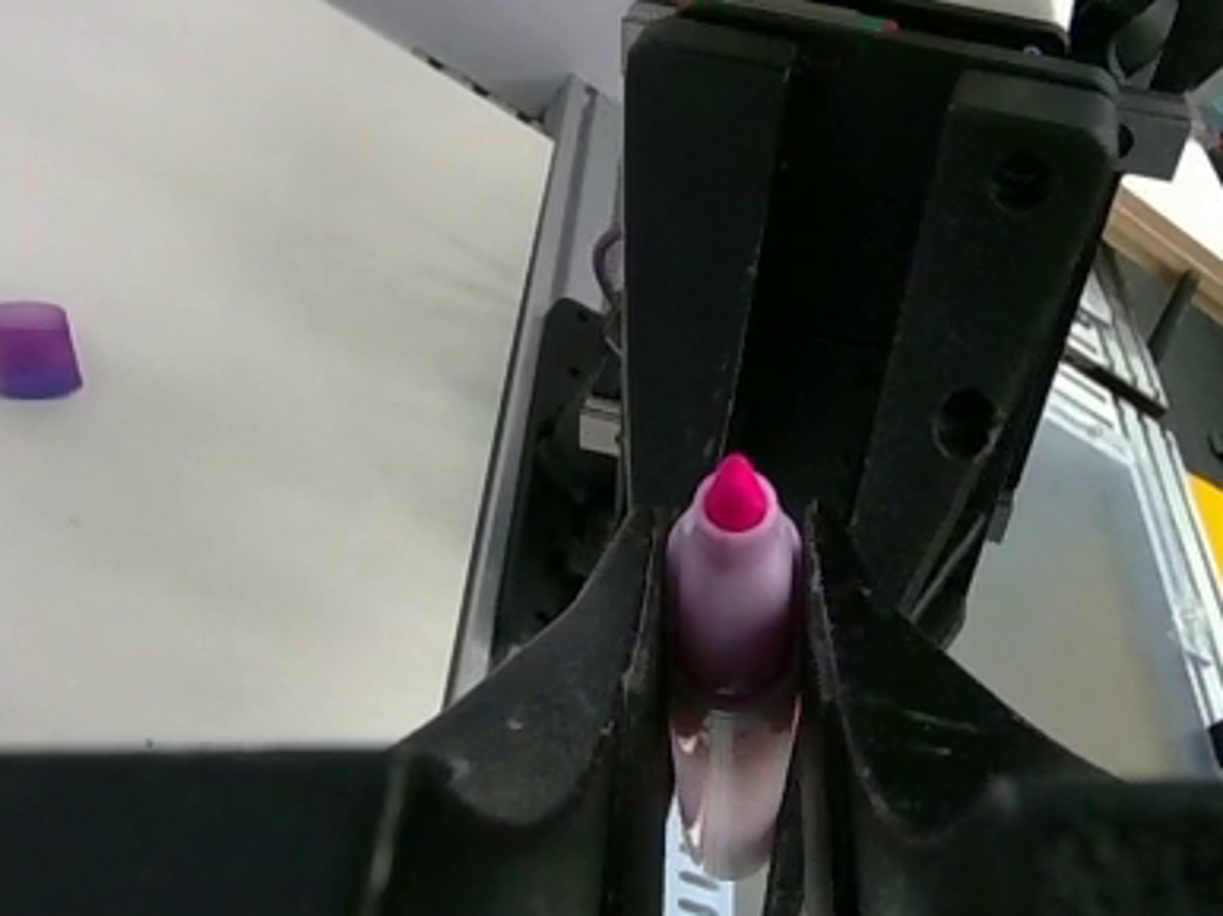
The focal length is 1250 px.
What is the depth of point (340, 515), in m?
0.47
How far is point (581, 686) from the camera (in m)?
0.09
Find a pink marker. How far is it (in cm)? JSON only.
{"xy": [733, 549], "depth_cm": 11.8}
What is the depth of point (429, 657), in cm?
46.3
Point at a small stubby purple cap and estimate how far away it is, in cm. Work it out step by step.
Location: (26, 334)
Endpoints: (21, 302), (42, 398)
Size in pixels = √((42 - 21)² + (398 - 302)²) = 98 px
Actual size ≈ 3.4 cm
Distance from the camera = focal length × actual size / size in pixels = 1250 × 3.4 / 98 = 43.4 cm
